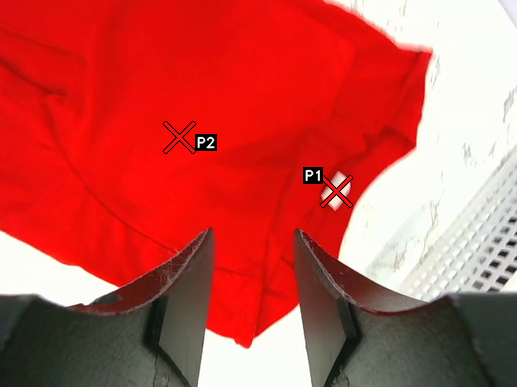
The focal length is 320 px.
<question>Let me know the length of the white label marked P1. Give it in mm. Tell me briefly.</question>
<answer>29 millimetres, roughly.</answer>
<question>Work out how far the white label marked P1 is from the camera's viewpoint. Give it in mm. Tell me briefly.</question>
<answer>It's 274 millimetres away.</answer>
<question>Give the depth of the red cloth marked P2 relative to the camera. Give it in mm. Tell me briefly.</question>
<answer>About 228 millimetres from the camera.</answer>
